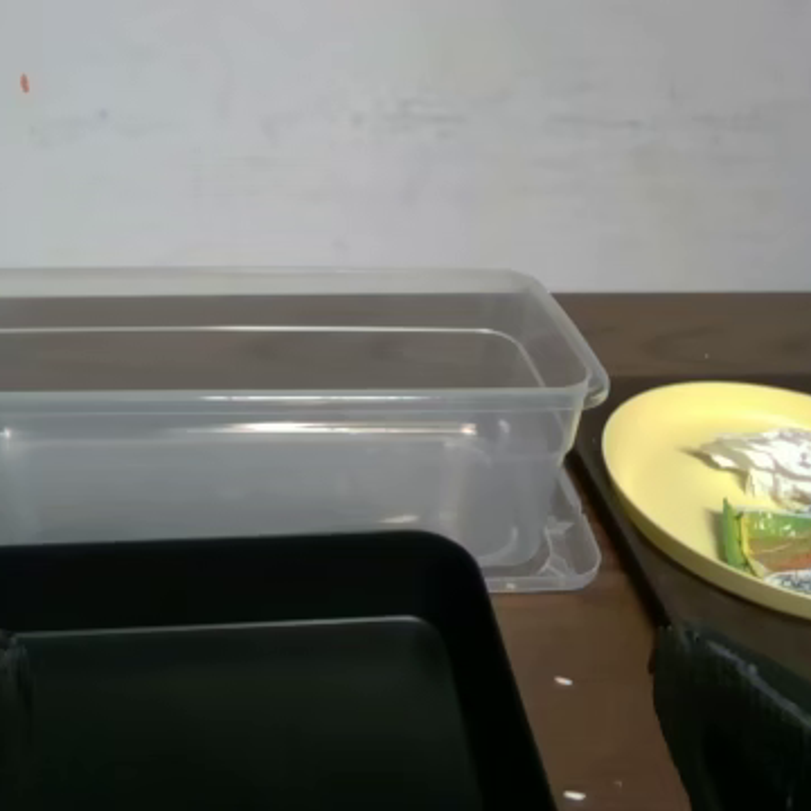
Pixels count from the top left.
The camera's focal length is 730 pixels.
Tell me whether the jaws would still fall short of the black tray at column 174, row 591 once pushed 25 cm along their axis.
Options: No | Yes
No

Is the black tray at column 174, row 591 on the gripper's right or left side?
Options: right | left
left

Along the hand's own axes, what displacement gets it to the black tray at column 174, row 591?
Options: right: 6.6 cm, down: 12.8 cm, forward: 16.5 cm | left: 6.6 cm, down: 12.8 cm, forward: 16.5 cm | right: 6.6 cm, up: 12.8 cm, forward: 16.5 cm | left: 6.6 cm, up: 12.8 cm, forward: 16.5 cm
left: 6.6 cm, down: 12.8 cm, forward: 16.5 cm

